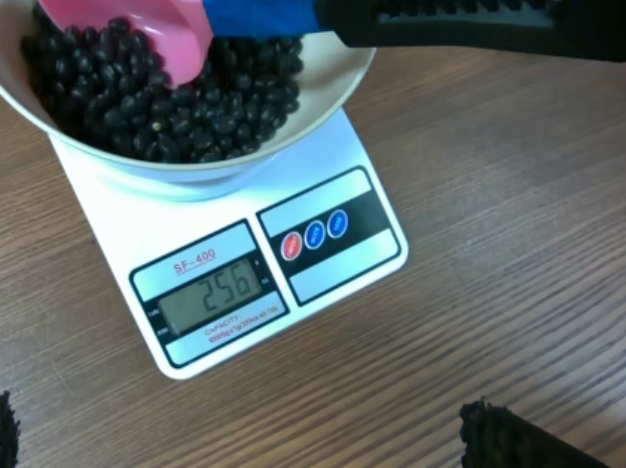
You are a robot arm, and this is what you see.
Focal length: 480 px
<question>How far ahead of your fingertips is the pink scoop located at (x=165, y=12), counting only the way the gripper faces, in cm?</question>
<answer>16.1 cm</answer>
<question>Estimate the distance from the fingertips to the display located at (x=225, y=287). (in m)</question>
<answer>0.161 m</answer>
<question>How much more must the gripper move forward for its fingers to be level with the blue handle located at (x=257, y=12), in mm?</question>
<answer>115 mm</answer>
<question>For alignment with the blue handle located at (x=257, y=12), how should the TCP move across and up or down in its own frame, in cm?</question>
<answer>0.3 cm right; 7.5 cm up</answer>
